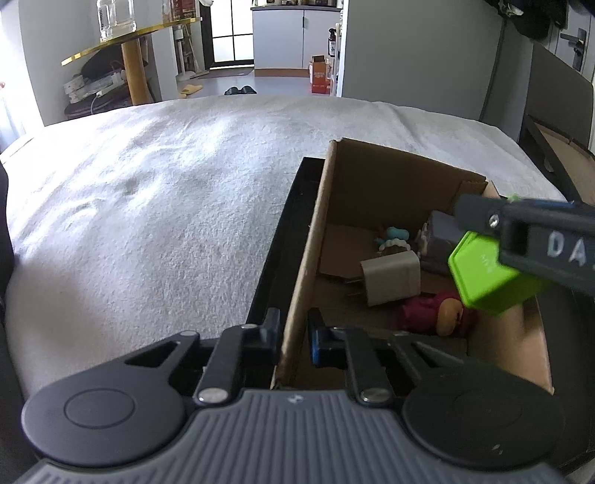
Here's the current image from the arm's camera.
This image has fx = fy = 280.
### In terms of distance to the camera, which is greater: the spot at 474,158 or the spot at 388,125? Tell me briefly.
The spot at 388,125 lies farther out.

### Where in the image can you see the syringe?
This photo doesn't show any syringe.

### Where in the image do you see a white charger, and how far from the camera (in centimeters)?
392,277, 18.8 centimetres

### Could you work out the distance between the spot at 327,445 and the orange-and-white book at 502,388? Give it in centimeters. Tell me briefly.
I don't see the orange-and-white book anywhere in the frame.

